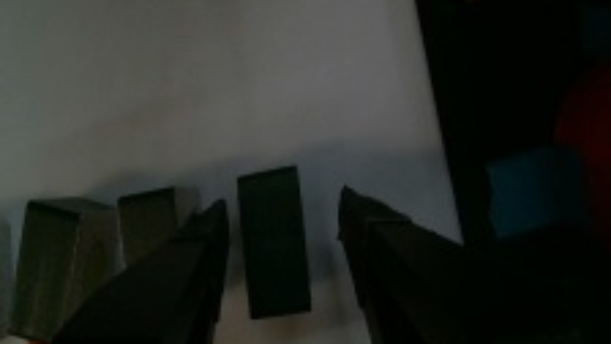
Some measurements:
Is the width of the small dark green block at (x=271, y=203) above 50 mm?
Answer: No.
